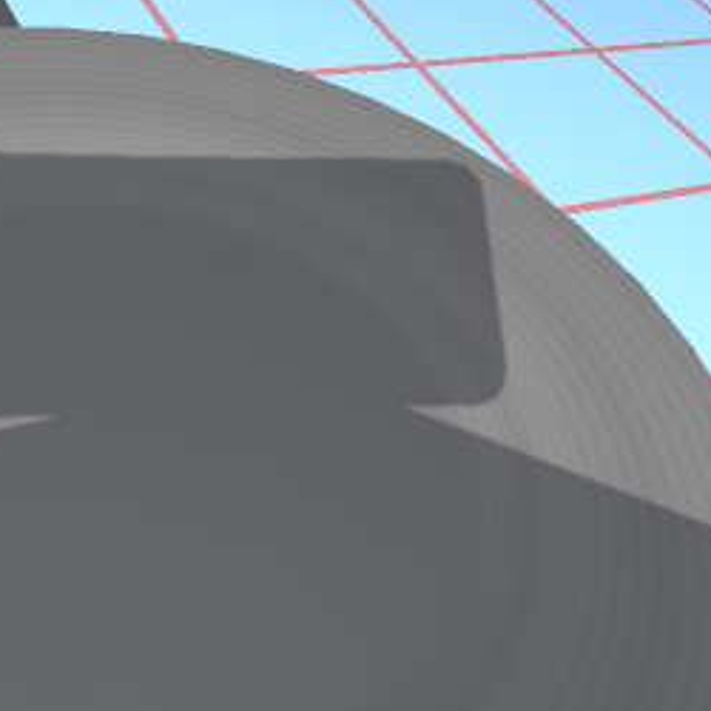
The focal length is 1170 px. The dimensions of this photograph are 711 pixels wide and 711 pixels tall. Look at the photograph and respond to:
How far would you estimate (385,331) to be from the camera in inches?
8.01

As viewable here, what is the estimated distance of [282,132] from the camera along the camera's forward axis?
0.735ft

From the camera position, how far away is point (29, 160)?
0.205 m

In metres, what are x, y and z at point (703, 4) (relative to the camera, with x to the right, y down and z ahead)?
(0.103, -0.105, 0.350)

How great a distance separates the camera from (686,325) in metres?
0.234

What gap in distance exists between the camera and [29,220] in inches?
7.85

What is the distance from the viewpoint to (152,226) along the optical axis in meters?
0.207

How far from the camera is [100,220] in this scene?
0.204 m

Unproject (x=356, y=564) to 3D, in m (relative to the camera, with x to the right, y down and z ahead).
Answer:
(0.000, 0.029, 0.167)

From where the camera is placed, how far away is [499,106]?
27.7 cm

